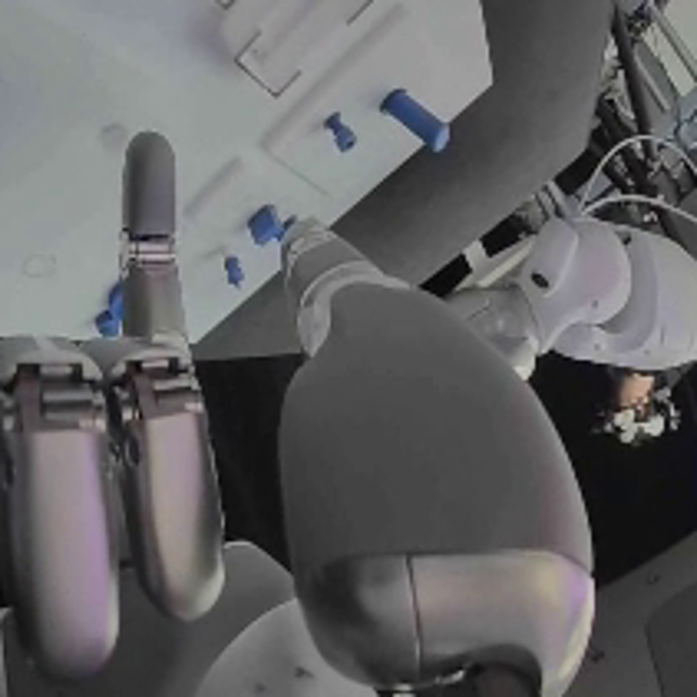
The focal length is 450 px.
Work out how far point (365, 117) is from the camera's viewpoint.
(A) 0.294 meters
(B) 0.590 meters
A
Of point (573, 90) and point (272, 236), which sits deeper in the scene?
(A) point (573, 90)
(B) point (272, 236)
A
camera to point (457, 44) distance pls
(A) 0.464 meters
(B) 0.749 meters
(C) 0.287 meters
C
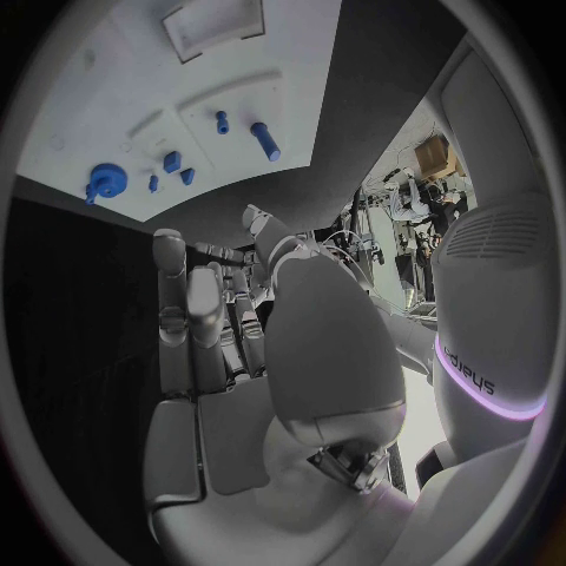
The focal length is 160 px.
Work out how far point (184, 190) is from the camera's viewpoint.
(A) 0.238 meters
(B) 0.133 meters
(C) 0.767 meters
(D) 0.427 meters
A
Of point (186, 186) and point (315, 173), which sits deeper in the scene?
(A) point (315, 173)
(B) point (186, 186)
A
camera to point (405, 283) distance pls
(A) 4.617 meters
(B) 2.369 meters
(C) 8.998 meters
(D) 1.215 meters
B
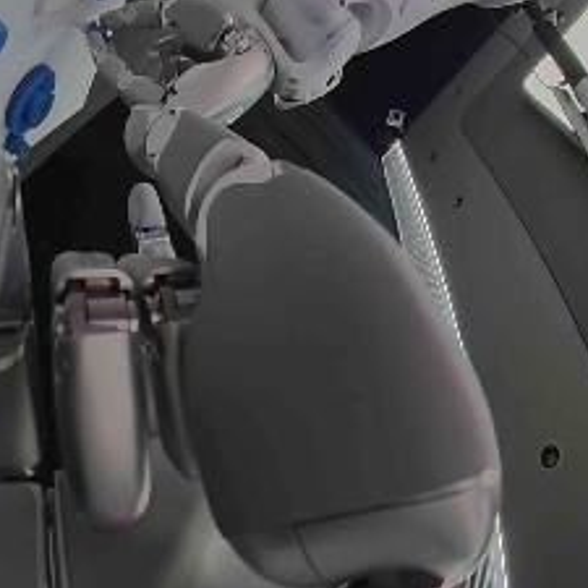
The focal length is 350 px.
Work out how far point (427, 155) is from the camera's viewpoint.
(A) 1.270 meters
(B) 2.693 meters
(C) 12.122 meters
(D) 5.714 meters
B
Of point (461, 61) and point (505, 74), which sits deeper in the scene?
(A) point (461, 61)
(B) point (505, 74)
A
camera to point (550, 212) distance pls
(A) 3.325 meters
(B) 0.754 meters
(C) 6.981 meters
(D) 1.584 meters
D
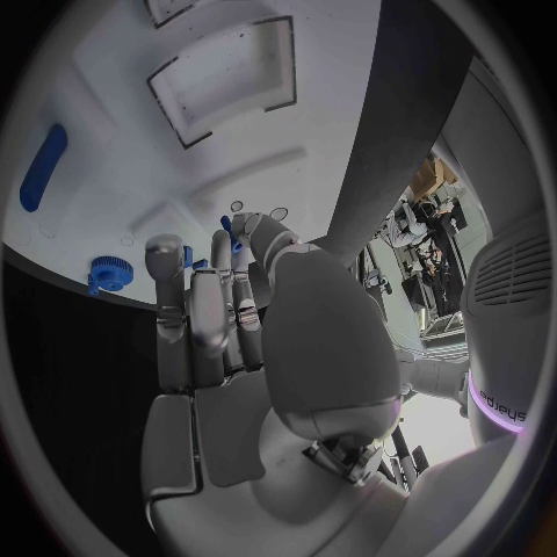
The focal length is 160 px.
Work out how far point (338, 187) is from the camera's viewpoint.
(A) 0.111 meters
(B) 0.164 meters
B
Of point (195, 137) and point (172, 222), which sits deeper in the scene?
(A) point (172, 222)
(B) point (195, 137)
A
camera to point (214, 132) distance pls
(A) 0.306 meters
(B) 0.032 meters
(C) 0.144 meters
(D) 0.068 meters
D
